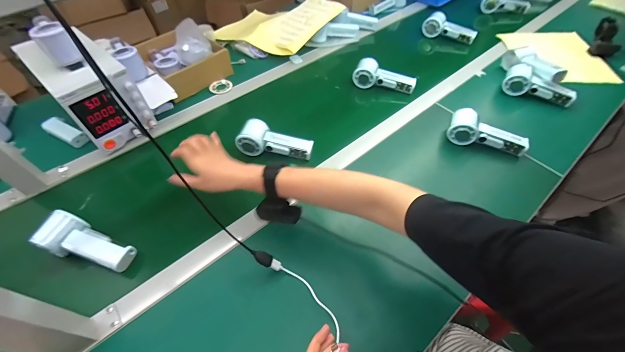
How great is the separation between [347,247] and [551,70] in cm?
66.1

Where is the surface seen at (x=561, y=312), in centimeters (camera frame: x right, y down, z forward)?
(22.2, 12.1, 25.4)

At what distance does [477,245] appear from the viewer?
0.939ft

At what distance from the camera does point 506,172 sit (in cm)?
63.0

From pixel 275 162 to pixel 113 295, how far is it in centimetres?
64.6

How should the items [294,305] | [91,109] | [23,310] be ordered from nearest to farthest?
[23,310] < [294,305] < [91,109]

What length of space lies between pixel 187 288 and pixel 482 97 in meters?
0.887

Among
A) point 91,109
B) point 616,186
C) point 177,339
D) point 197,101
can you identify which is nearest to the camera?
point 177,339

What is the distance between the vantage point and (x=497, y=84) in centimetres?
75.7

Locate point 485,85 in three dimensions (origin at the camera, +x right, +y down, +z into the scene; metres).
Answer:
(0.480, -0.251, 0.788)

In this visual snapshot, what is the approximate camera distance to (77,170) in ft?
1.921

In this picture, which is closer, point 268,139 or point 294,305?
point 294,305

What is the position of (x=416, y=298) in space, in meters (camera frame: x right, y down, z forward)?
(0.151, 0.176, 0.411)

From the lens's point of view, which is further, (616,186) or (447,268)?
(616,186)

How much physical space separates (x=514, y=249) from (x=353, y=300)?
0.242 metres

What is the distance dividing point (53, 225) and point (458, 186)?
831 mm

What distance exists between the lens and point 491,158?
24.29 inches

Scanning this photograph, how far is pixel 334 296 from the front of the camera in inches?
17.19

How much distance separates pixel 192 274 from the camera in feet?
1.452

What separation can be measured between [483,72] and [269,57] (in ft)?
1.976

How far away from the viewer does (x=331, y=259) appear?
44.7 cm

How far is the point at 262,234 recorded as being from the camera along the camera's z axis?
1.498 ft

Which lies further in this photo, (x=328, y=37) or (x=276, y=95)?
(x=328, y=37)
